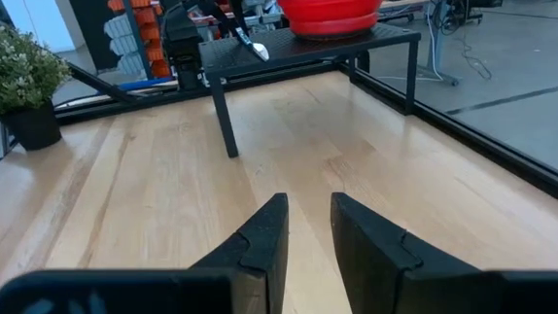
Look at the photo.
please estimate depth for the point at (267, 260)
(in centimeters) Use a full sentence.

In this image, the depth of the point at (267, 260) is roughly 6 cm.

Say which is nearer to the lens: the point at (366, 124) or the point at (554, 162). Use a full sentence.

Out of the point at (366, 124) and the point at (554, 162), closest to the camera is the point at (366, 124).

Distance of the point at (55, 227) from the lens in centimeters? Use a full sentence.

The picture puts the point at (55, 227) at a depth of 38 cm.

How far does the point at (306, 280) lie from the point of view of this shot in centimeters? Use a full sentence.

The camera's distance to the point at (306, 280) comes out to 28 cm.

